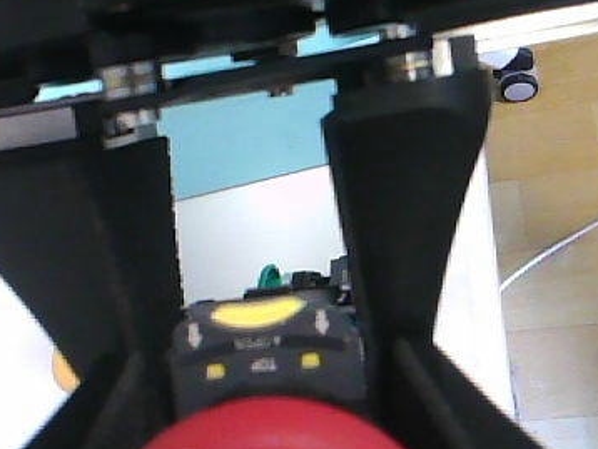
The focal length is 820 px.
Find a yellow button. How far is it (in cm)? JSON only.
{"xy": [264, 314], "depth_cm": 11.3}
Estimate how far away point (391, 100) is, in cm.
11.2
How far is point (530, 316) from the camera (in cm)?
111.9
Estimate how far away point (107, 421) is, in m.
0.09
